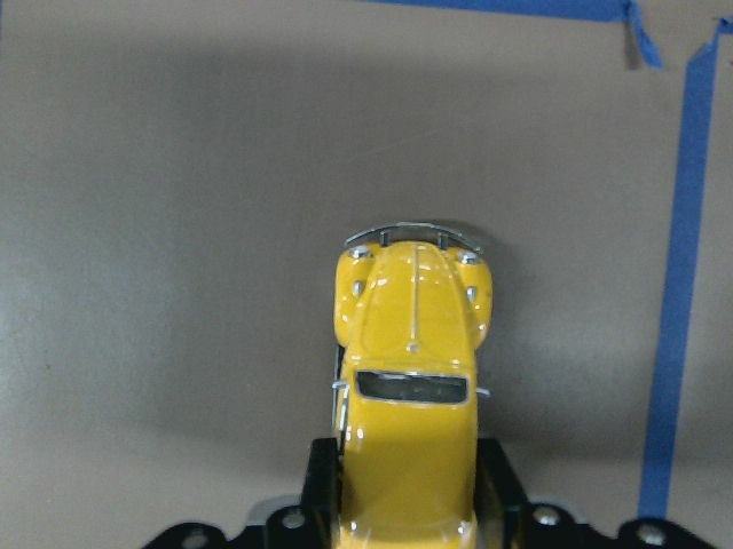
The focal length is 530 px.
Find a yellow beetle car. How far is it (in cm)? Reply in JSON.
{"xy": [414, 280], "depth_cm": 15.2}
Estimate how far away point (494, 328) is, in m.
0.184
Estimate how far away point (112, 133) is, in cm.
18.2
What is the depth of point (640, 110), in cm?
18.1
